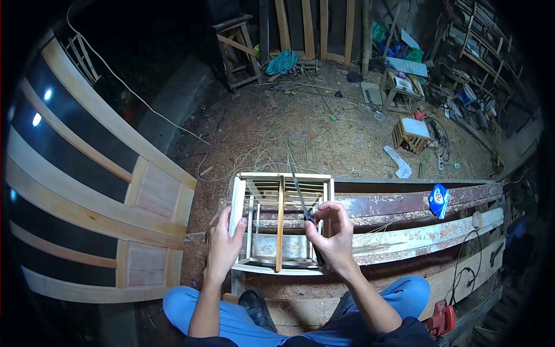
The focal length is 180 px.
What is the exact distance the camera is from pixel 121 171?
0.739m

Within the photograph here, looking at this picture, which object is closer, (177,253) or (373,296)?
(373,296)

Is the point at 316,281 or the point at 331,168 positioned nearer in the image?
the point at 316,281

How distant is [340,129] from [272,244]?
4.161ft

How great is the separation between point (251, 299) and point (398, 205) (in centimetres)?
75.0

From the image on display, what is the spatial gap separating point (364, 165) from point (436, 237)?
90.1 centimetres

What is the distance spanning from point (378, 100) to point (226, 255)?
2034mm

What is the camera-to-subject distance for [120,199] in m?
0.724

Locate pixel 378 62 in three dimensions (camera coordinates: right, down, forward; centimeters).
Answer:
(124.1, -140.3, 159.7)

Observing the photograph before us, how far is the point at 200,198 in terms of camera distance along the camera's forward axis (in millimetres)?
1446

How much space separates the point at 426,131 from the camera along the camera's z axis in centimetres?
109.7

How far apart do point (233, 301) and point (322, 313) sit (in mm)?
375

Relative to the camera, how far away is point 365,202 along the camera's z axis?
0.695 meters

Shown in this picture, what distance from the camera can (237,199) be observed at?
1.287ft

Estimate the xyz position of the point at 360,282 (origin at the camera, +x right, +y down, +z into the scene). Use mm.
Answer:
(153, 199, 262)

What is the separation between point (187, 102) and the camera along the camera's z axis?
6.773 ft

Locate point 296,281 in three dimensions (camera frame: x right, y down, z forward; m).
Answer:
(0.107, 0.637, 0.936)

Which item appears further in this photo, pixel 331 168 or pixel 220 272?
pixel 331 168

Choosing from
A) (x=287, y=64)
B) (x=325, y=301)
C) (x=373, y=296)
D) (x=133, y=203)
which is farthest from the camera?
(x=287, y=64)

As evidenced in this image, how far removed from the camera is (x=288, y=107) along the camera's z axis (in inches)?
67.89

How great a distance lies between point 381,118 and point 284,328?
6.259 feet

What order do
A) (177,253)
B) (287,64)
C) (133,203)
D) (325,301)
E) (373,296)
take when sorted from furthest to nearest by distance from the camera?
(287,64) > (177,253) > (133,203) > (325,301) > (373,296)

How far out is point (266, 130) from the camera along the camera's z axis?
5.370 ft
